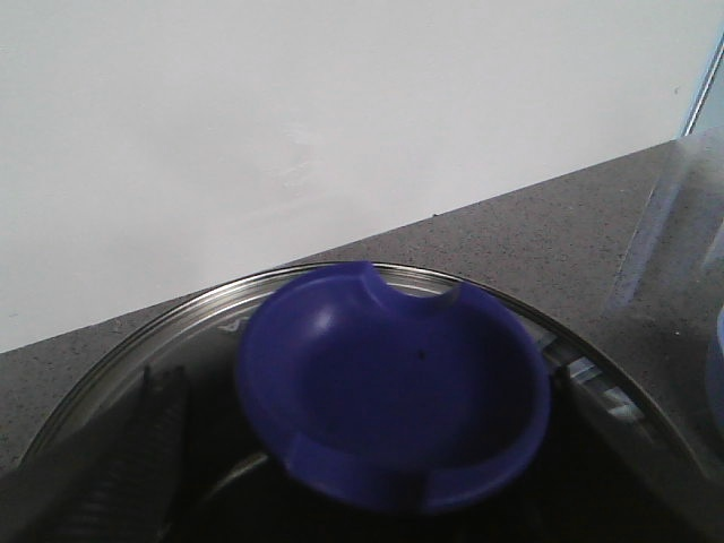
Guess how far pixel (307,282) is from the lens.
0.129 m.

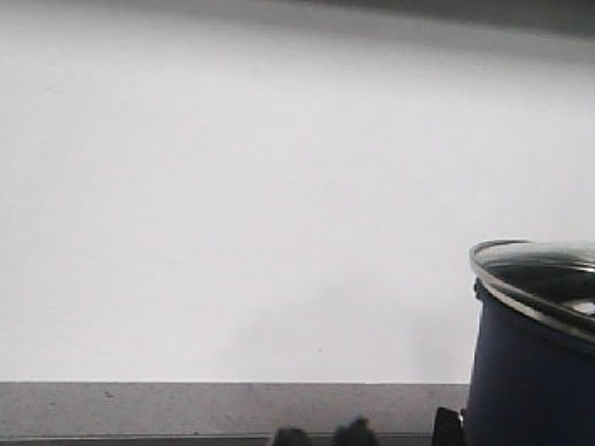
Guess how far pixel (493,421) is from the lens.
0.357 m.

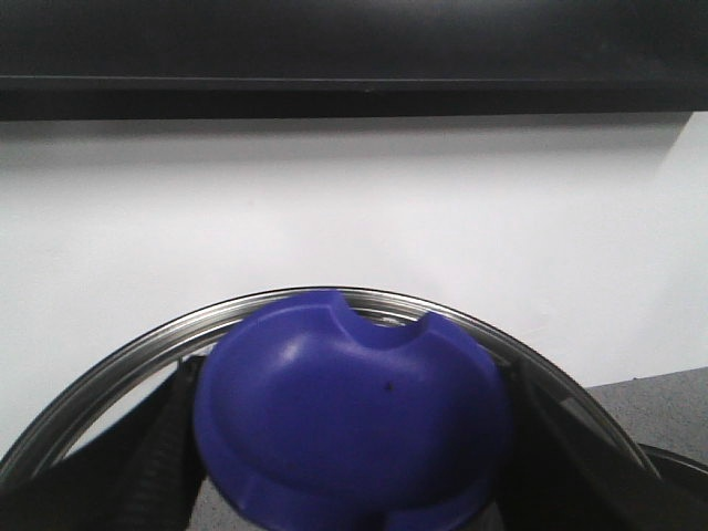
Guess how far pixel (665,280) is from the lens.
0.535 m.

